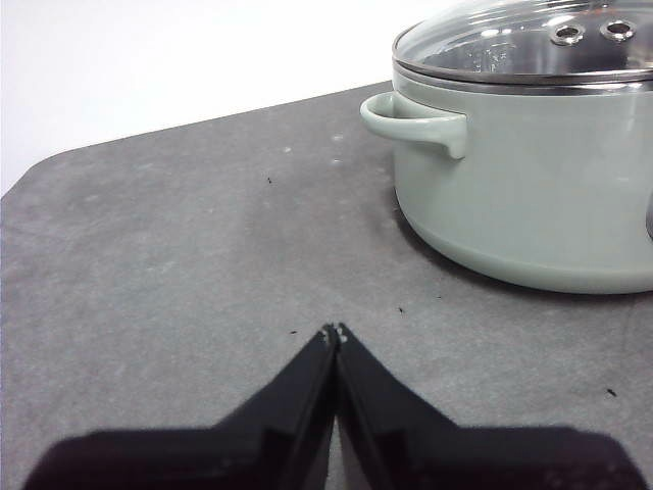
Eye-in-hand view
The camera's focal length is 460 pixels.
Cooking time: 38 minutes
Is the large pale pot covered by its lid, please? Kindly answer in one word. Yes
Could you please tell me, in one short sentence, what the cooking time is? The cooking time is 38 minutes.
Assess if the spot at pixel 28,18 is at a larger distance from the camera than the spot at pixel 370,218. yes
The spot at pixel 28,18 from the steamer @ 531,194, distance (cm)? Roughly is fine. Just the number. 70
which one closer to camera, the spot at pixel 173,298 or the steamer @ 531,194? steamer @ 531,194
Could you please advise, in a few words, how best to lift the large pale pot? Keep level, hold side handles
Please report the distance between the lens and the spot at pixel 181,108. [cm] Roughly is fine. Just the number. 73
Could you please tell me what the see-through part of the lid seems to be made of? Clear glass
